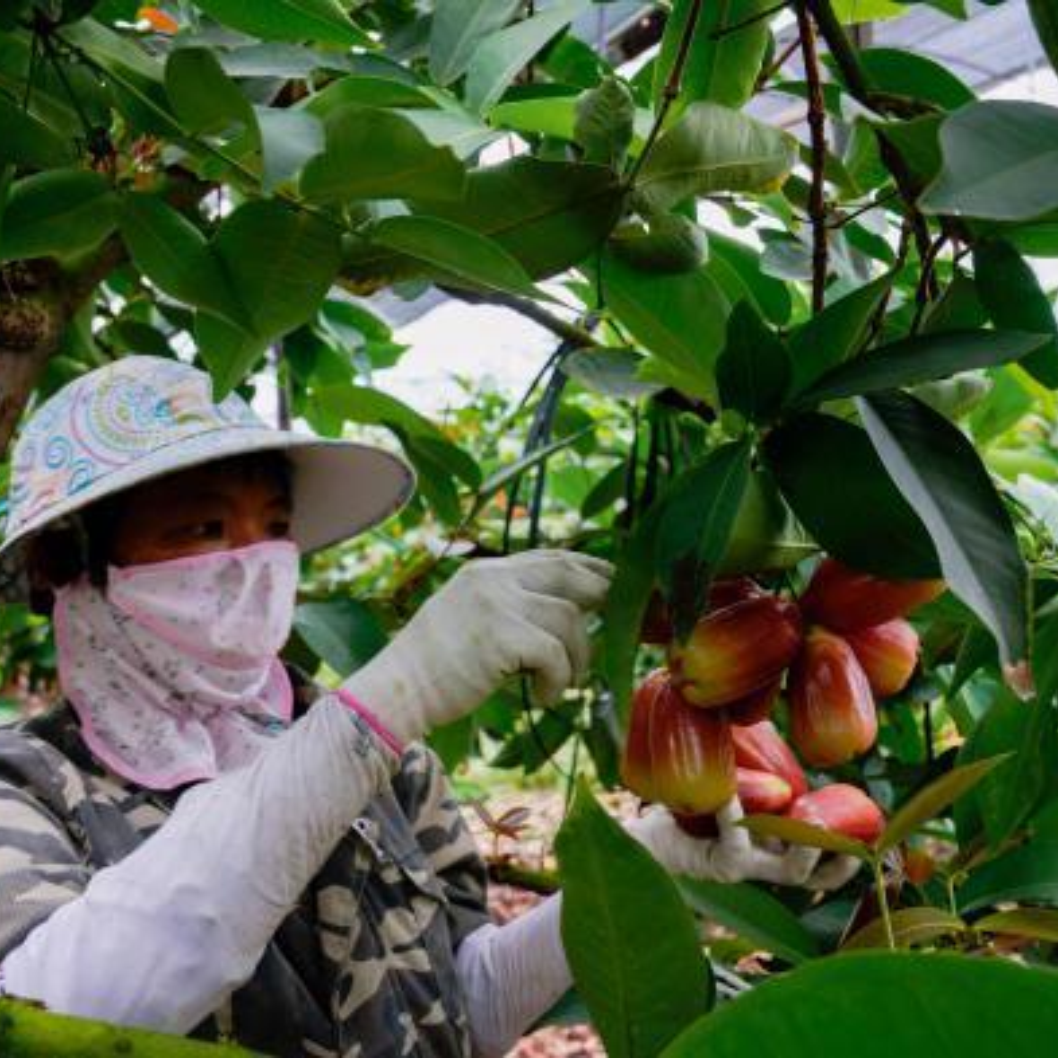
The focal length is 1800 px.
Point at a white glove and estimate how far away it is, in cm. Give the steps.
Pixel: (485, 639)
Edges: (364, 706), (609, 569)
Size in the image = √((609 − 364)² + (706 − 569)²) = 281 px
Actual size ≈ 17.5 cm
Distance from the camera = focal length × actual size / size in the image = 1800 × 17.5 / 281 = 112.1 cm
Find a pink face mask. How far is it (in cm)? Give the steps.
Pixel: (181, 660)
Edges: (87, 741), (297, 561)
Size in the image = √((297 − 87)² + (741 − 561)²) = 277 px
Actual size ≈ 19.4 cm
Distance from the camera = focal length × actual size / size in the image = 1800 × 19.4 / 277 = 126.1 cm
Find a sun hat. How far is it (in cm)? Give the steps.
Pixel: (157, 442)
Edges: (12, 469), (399, 459)
Size in the image = √((399 − 12)² + (469 − 459)²) = 387 px
Actual size ≈ 27.2 cm
Distance from the camera = focal length × actual size / size in the image = 1800 × 27.2 / 387 = 126.5 cm
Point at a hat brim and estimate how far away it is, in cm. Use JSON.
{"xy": [313, 499], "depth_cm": 143.7}
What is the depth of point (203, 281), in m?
0.80
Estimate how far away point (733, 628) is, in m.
0.93
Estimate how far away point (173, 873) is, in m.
1.07
